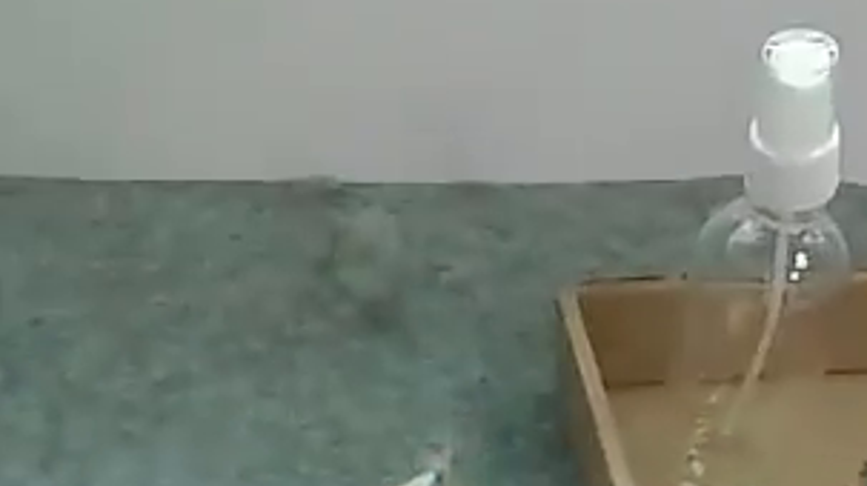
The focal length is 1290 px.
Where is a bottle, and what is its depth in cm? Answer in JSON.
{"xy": [768, 247], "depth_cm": 33.2}
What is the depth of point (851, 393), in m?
0.42
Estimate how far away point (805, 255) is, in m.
0.33
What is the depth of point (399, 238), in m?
0.44
